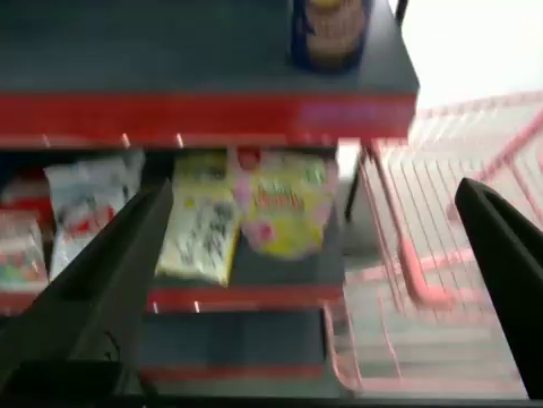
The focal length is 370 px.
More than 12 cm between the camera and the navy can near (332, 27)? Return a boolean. true
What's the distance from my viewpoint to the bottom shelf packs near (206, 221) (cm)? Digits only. 68.2
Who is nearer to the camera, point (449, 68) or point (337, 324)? point (337, 324)
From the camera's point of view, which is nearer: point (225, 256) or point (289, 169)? point (289, 169)
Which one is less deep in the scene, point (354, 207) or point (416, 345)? point (416, 345)
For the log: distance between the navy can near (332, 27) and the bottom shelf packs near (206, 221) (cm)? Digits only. 47.6
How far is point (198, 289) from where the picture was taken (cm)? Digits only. 64.4
